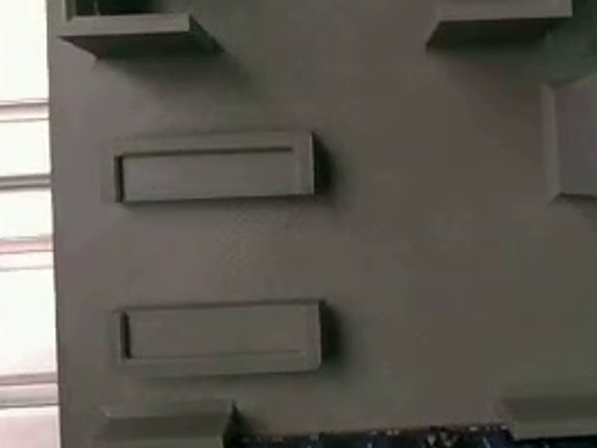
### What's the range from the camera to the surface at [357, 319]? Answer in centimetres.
25.3 centimetres, roughly.

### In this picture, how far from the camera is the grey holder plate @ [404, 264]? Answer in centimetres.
Depth: 25.2 centimetres.

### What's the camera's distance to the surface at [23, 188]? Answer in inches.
10.3 inches.

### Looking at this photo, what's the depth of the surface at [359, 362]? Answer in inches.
The surface at [359, 362] sits about 10.0 inches away.

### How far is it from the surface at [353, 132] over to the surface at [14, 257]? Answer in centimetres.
It's about 10.5 centimetres.

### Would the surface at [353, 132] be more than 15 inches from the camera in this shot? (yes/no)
No

